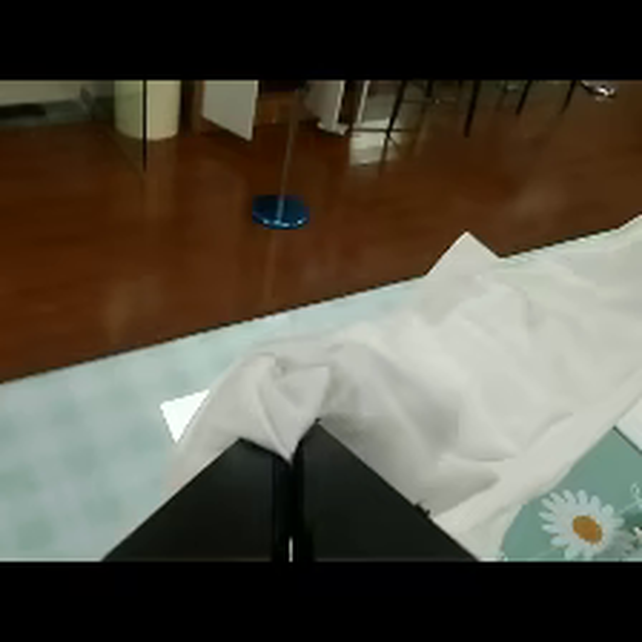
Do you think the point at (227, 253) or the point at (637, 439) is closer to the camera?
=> the point at (637, 439)
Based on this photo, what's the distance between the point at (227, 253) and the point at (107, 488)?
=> 49 inches
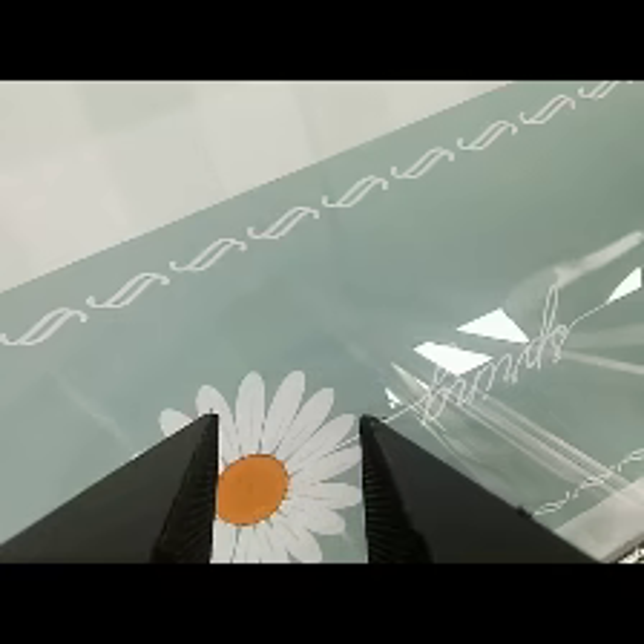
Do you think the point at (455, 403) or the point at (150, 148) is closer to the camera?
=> the point at (150, 148)
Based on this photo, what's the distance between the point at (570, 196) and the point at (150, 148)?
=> 8 inches
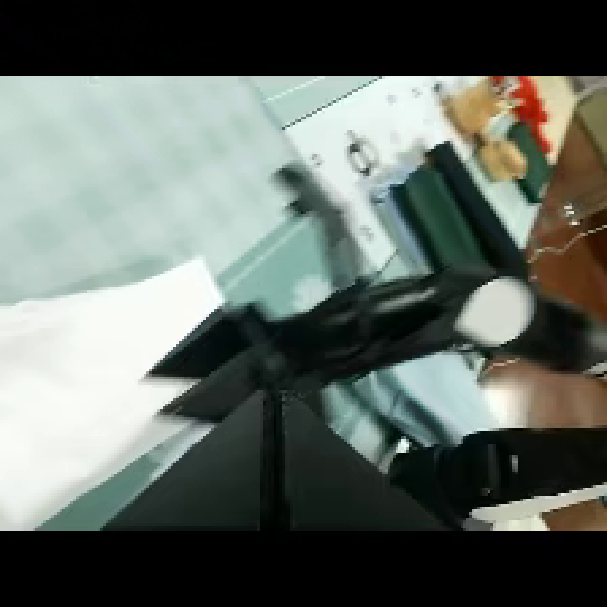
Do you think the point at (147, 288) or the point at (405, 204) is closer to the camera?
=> the point at (147, 288)
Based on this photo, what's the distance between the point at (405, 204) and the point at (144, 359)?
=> 24 inches
